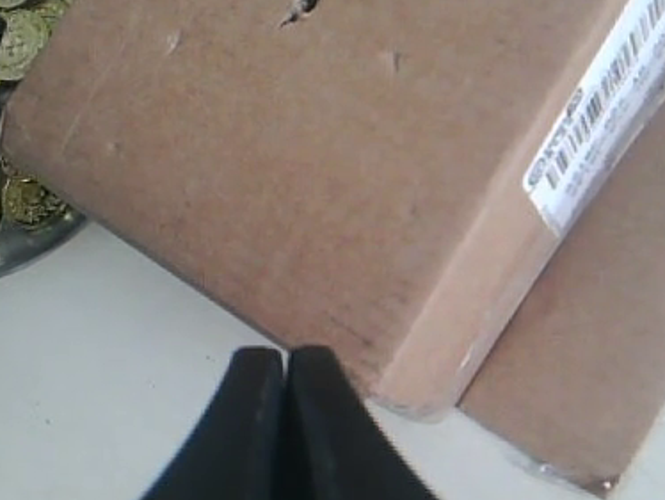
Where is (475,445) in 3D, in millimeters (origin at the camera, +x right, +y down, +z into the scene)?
(46, 62, 294)

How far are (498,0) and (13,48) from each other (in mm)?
245

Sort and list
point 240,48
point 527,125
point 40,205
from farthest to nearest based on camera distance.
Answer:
point 40,205 > point 240,48 > point 527,125

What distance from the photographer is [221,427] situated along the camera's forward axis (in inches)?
3.70

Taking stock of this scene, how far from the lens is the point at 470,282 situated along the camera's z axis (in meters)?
0.210

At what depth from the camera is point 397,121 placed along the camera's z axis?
20.7cm

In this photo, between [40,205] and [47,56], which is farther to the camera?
[40,205]

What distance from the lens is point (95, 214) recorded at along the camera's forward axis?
0.740 ft

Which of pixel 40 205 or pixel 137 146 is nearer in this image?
pixel 137 146

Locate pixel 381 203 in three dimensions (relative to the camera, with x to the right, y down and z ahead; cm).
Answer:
(1.1, -1.1, 20.3)

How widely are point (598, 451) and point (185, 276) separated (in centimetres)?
14.4

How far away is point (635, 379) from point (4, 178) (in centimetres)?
25.3

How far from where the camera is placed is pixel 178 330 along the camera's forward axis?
1.081 feet

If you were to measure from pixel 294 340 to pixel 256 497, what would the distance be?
0.389 ft

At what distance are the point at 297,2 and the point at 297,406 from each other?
5.78 inches

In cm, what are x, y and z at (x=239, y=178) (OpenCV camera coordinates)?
(-2.3, -1.7, 21.4)

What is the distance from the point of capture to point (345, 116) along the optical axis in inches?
8.29

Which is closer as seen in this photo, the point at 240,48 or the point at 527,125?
the point at 527,125

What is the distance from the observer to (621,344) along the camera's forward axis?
0.933 ft

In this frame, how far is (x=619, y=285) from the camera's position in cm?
28.8

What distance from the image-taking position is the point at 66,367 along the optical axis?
0.338m

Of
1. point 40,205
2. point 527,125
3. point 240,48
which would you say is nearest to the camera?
point 527,125

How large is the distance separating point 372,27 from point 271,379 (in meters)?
0.131
